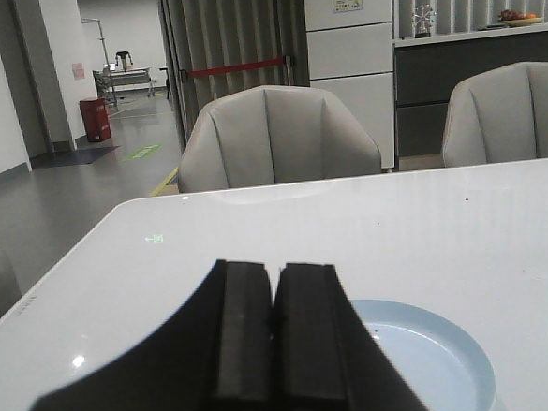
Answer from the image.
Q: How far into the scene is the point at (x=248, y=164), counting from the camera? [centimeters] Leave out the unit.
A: 115.2
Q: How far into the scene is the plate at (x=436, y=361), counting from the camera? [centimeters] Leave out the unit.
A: 38.9
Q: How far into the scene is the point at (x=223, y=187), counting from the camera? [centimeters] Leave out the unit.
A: 111.3
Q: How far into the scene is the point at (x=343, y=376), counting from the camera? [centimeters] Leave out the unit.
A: 7.7
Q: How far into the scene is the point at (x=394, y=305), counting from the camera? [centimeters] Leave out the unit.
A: 45.0
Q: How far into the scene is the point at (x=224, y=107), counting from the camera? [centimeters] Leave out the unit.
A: 113.4
